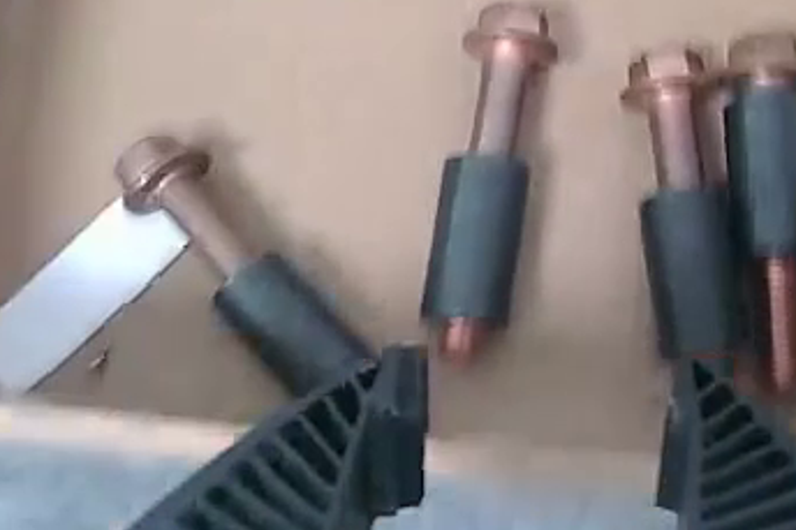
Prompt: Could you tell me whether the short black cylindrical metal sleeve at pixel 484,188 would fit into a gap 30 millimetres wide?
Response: yes

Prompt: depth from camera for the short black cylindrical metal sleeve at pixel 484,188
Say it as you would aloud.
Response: two hundred ten millimetres

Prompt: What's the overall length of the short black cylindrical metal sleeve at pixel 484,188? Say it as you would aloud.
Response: thirty-three millimetres

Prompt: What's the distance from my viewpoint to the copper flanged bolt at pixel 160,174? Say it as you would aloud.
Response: two hundred thirteen millimetres

